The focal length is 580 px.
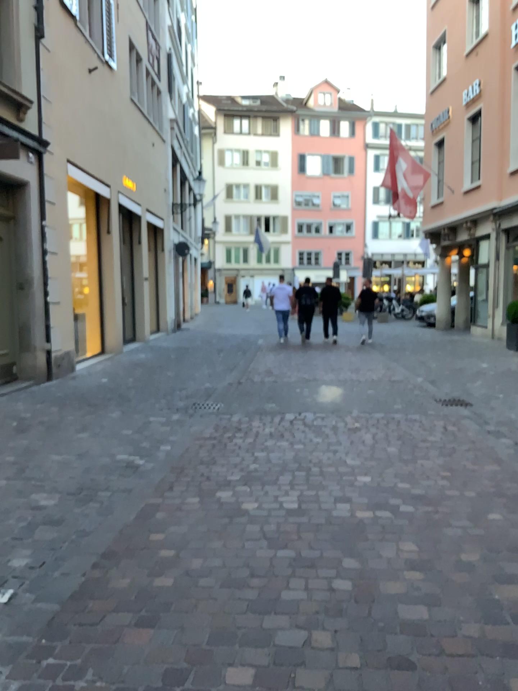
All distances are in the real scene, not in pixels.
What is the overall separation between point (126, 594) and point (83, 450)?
244cm

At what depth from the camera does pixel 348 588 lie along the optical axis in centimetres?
251

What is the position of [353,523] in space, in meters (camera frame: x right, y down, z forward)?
(0.53, 1.03, 3.22)

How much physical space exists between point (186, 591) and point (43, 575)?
0.73 m

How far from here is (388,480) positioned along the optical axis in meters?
3.95

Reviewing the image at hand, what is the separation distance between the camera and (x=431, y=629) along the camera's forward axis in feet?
7.23

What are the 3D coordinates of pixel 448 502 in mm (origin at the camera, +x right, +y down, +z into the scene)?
(1159, 1001, 3543)

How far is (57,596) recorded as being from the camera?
2.53m

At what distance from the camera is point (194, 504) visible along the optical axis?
360 centimetres

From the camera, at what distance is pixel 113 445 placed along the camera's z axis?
498cm

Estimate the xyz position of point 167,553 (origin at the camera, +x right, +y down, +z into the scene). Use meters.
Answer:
(-0.46, 1.08, 2.92)

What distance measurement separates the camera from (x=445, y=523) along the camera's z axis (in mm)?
3219

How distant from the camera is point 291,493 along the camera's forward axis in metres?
3.73

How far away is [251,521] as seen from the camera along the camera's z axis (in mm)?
3295

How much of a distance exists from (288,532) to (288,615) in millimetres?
823
